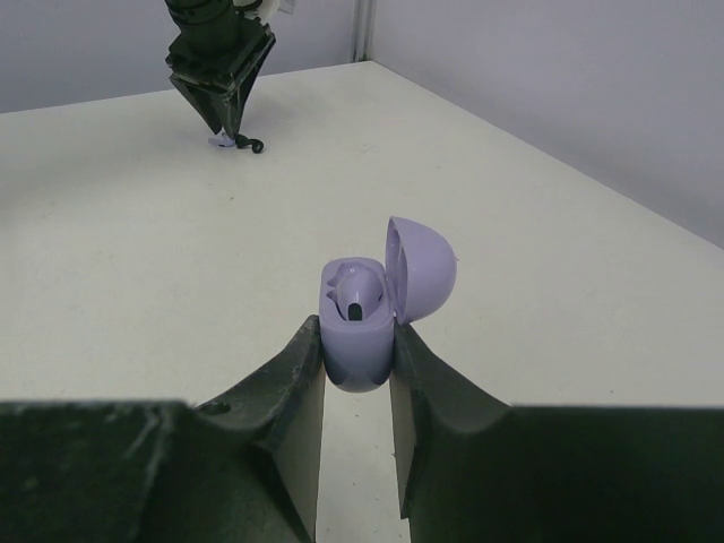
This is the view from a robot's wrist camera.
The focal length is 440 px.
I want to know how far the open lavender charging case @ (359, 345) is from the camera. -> roughly 4.5 in
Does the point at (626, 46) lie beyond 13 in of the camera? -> yep
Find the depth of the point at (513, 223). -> roughly 19.0 in
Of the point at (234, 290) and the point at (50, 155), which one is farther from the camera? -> the point at (50, 155)
